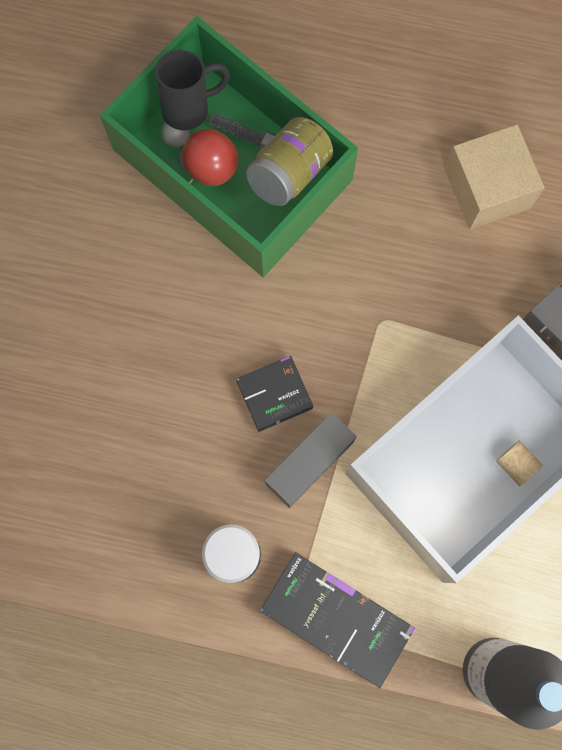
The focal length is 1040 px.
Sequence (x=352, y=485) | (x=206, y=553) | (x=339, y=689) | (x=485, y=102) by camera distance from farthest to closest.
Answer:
(x=339, y=689) > (x=485, y=102) > (x=352, y=485) > (x=206, y=553)

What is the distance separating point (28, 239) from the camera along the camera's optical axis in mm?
1532

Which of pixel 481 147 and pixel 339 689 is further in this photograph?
pixel 339 689

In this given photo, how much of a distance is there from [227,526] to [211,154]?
508 millimetres

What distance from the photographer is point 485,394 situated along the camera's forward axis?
58.34 inches

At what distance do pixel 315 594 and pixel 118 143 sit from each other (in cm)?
69.1

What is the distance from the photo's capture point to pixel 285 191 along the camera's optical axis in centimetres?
139.4

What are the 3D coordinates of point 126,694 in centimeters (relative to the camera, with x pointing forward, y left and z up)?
(227.0, 33.5, -69.6)

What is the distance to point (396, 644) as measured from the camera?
4.531ft

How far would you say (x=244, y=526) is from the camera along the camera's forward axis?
1452 mm

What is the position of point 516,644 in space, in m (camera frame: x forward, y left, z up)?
(1.280, -0.289, -0.330)

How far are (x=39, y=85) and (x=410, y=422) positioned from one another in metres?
0.753

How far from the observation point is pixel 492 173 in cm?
146.0

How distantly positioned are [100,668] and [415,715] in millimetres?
693

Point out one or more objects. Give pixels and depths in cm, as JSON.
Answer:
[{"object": "jar", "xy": [290, 161], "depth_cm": 138.8}, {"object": "bolt", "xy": [241, 131], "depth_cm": 153.6}]

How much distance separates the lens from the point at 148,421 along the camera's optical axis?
1.480 metres

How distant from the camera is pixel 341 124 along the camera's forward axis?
1565 mm

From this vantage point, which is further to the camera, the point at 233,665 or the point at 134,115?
the point at 233,665
